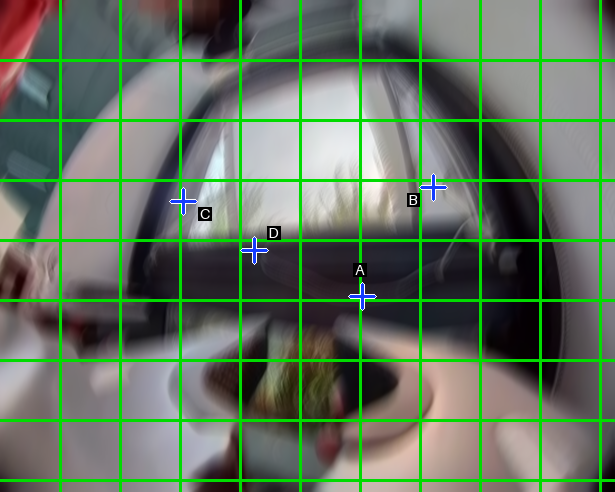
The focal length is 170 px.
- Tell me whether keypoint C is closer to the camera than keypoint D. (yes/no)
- No
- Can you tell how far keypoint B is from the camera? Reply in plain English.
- Keypoint B has a depth from the camera of 350 mm.
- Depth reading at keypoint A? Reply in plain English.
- The camera is separated from keypoint A by 189 mm.
